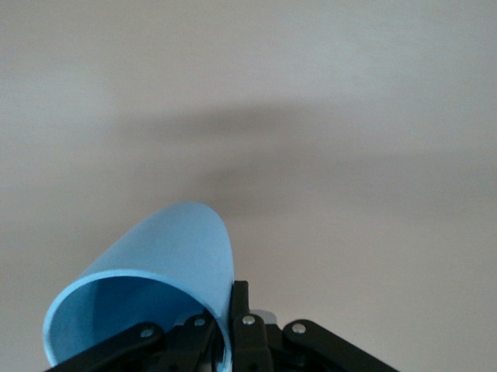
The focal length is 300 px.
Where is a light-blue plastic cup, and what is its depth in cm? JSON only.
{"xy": [166, 271], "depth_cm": 11.8}
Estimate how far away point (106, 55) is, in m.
0.344
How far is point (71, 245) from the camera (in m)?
0.437
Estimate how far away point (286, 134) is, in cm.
34.7
